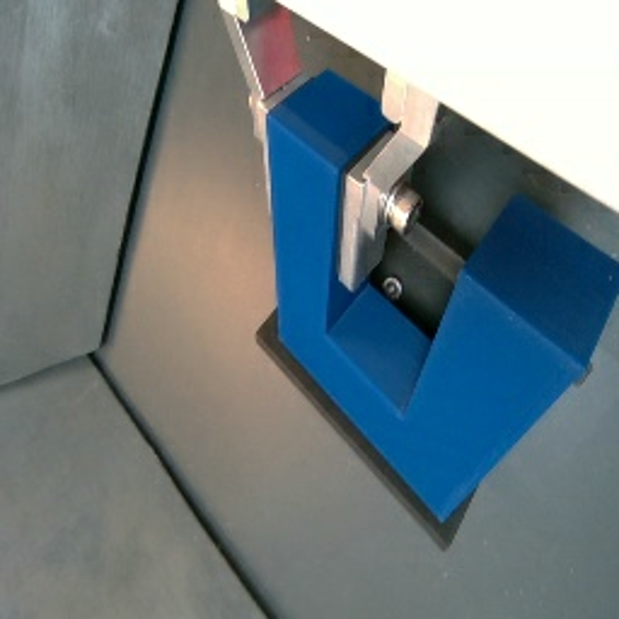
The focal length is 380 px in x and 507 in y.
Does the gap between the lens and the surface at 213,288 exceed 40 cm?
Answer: no
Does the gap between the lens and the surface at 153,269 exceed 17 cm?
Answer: yes
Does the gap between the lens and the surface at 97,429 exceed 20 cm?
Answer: yes
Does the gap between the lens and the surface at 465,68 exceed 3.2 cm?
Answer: yes
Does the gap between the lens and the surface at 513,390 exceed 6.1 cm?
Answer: yes
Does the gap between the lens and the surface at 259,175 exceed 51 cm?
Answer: no
